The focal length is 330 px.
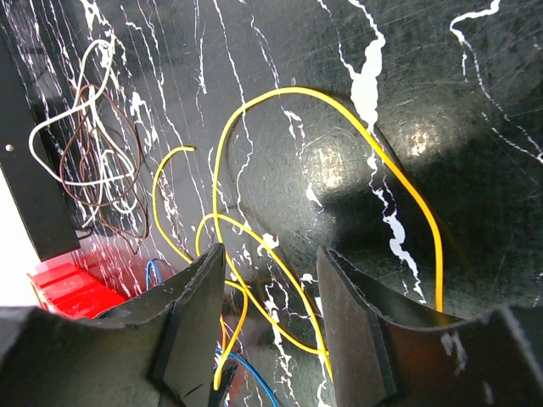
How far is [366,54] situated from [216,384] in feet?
0.714

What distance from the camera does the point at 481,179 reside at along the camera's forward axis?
0.324 feet

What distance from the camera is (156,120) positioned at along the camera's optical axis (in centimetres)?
23.2

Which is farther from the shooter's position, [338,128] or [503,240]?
[338,128]

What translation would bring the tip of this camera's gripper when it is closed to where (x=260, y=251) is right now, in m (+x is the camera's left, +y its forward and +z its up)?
(0.007, 0.044, -0.006)

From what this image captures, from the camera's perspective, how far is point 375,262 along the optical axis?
5.39 inches

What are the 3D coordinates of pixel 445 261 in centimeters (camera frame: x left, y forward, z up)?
(-6.0, 11.5, -1.9)

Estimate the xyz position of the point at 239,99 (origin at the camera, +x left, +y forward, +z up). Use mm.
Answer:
(17, 164, 53)

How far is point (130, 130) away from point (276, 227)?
0.548ft

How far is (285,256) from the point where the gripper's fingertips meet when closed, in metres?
0.030

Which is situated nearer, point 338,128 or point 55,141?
point 338,128

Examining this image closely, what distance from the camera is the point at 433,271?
12.0 centimetres

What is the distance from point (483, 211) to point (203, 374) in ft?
0.327

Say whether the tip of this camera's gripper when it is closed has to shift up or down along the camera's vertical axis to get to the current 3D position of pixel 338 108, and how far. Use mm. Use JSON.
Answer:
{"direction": "up", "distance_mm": 55}

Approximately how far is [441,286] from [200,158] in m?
0.150

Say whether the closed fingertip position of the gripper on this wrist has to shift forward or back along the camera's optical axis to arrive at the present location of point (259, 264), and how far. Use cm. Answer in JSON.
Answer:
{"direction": "forward", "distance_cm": 4.9}

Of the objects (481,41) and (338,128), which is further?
(338,128)

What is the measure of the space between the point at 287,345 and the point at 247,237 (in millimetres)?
72

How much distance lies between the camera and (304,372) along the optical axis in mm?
202

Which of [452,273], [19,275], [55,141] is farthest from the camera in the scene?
[19,275]

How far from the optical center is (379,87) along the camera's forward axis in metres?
0.112

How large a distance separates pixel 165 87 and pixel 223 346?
0.199 m

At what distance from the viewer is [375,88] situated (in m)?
0.113

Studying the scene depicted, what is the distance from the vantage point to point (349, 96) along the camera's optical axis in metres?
0.121

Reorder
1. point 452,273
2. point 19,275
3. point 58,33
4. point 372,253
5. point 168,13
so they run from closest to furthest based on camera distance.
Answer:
1. point 452,273
2. point 372,253
3. point 168,13
4. point 58,33
5. point 19,275

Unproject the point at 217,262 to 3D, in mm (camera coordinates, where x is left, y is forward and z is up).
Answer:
(22, 126, -21)

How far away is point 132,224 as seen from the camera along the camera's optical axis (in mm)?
338
